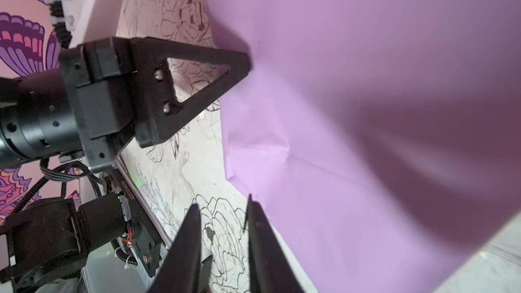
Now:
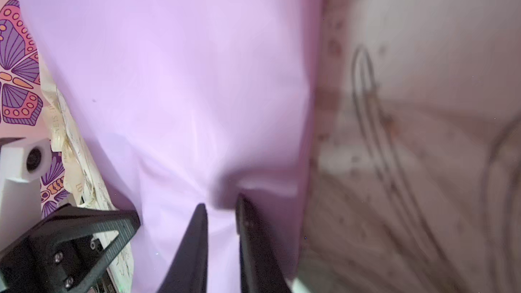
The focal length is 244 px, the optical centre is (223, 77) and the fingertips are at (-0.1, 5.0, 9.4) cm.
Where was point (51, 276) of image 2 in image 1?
[148, 92]
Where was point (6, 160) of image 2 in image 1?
out of view
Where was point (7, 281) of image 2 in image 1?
[120, 65]
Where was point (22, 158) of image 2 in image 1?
out of view
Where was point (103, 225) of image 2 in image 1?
[207, 59]
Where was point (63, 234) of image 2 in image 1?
[168, 51]
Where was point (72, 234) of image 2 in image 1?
[177, 54]
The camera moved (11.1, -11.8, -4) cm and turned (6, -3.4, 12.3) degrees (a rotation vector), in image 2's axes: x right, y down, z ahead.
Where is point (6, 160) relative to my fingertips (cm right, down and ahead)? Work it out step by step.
Match in image 1: out of view, so can't triangulate
Depth by eye: about 20.0 cm
Right of the camera: about -17.8 cm
Down from the camera: about 6.3 cm
From the fingertips = (right, down, depth) - fingertips = (-17.8, 6.3, 20.0) - (-0.1, 5.0, 9.4) = (-17.7, 1.3, 10.6) cm
Is that point where the fingertips would close? no
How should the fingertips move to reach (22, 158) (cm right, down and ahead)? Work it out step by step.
Match in image 1: out of view, so can't triangulate
Depth by eye: about 20.3 cm
Right of the camera: about -16.7 cm
Down from the camera: about 6.3 cm
From the fingertips = (right, down, depth) - fingertips = (-16.7, 6.3, 20.3) - (-0.1, 5.0, 9.4) = (-16.6, 1.3, 10.9) cm
Is that point where the fingertips would close? no
